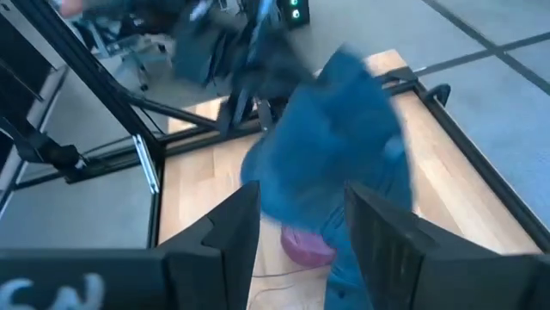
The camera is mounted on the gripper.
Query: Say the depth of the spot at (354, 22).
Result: About 2.56 metres
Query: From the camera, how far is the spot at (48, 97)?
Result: About 2.85 metres
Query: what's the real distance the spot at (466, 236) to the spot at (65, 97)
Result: About 3.41 metres
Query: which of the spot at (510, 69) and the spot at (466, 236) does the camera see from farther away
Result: The spot at (510, 69)
